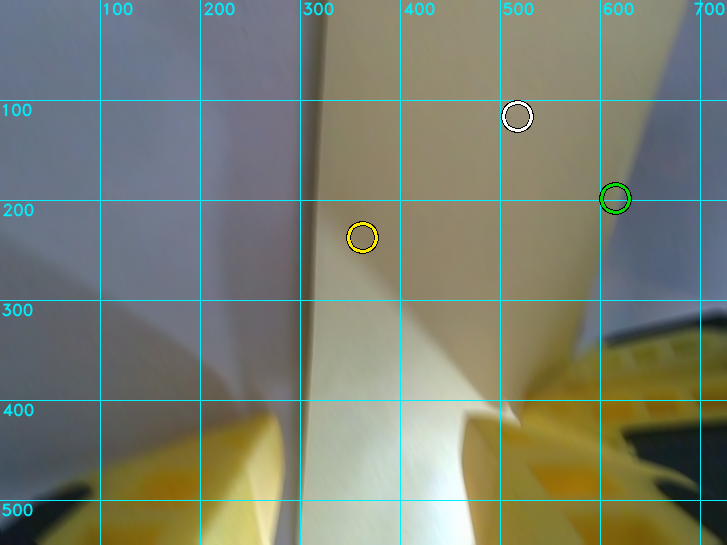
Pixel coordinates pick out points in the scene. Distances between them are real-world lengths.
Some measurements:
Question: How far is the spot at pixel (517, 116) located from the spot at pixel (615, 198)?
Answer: around 56 mm

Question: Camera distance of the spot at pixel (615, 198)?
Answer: around 140 mm

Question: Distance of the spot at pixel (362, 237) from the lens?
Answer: around 94 mm

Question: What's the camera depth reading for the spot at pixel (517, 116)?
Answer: around 107 mm

